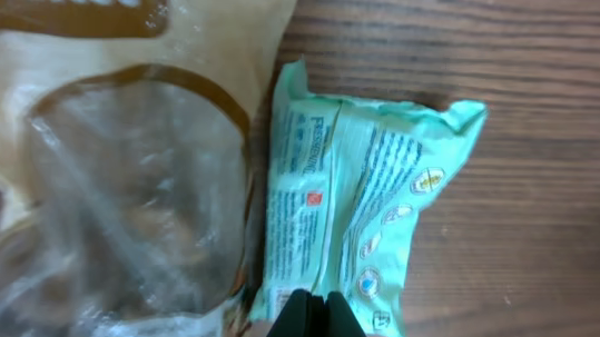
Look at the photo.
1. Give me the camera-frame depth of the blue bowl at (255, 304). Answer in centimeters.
Not in frame.
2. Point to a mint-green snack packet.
(348, 202)
